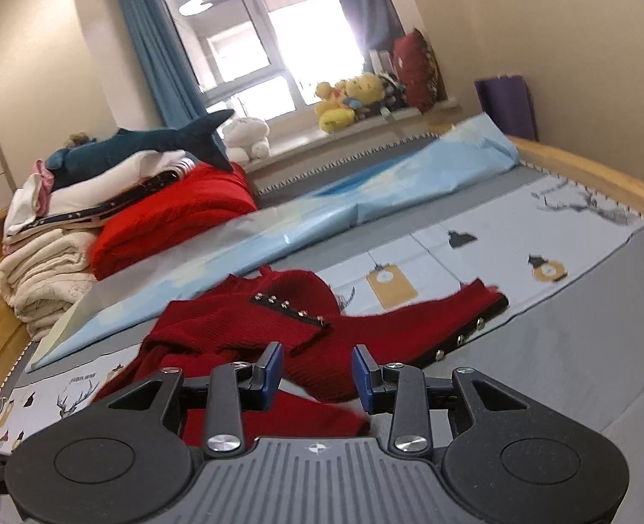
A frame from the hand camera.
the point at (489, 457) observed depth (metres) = 0.05
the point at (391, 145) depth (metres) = 1.29
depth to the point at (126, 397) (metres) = 0.07
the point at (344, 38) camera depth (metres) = 1.75
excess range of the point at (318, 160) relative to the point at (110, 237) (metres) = 0.50
